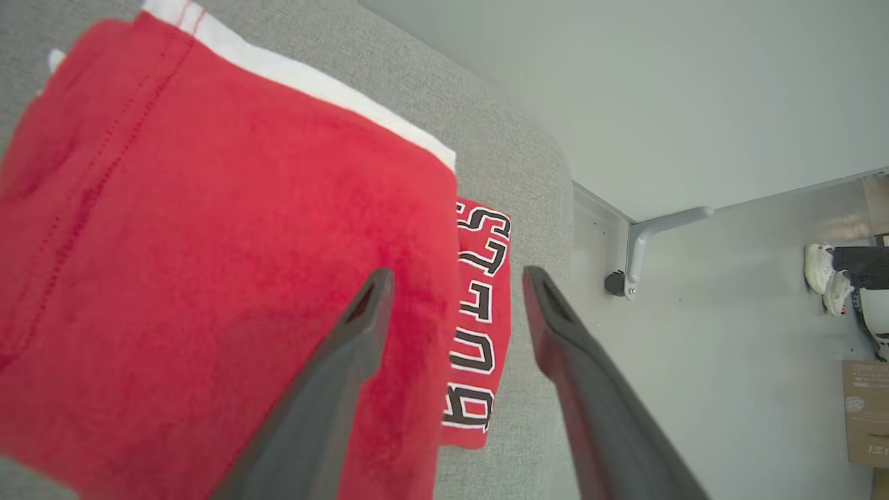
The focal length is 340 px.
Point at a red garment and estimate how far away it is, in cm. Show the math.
Location: (480, 344)
Endpoints: (472, 449), (487, 207)
Apparent size = √((487 - 472)² + (449 - 207)²) = 242 px
Real size ≈ 15.0 cm
Distance = focal length · real size / apparent size = 340 · 15.0 / 242 = 21.1 cm
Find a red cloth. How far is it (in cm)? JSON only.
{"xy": [211, 200], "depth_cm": 14.5}
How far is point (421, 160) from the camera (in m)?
0.214
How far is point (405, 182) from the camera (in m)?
0.198
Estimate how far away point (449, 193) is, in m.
0.220
